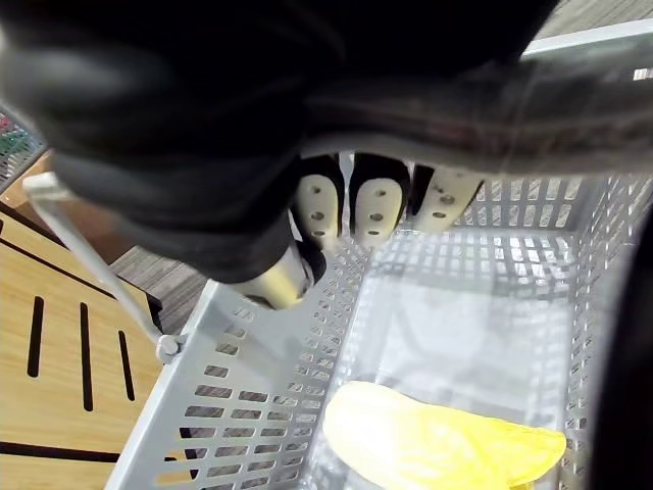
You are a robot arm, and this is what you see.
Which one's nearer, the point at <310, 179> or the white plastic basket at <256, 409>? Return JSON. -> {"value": "point at <310, 179>"}
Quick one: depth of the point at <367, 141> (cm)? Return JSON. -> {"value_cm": 6.3}
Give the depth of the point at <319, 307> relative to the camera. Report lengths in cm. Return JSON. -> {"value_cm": 29.7}
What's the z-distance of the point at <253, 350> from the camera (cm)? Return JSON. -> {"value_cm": 22.5}
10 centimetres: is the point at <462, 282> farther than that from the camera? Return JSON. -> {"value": true}
